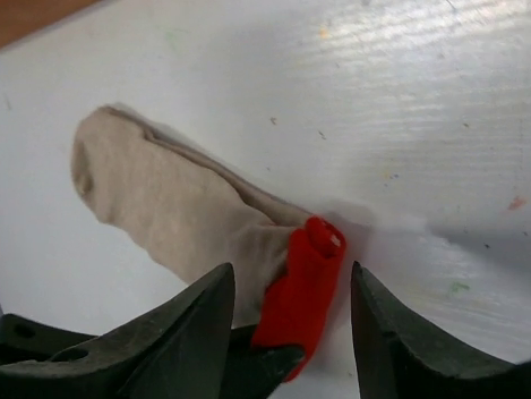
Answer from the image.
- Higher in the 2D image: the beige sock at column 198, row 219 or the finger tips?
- the beige sock at column 198, row 219
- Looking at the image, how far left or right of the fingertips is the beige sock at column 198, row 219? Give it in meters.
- 0.053 meters left
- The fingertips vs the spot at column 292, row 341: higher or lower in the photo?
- higher
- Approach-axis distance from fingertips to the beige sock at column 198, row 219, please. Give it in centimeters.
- 7.1 centimeters
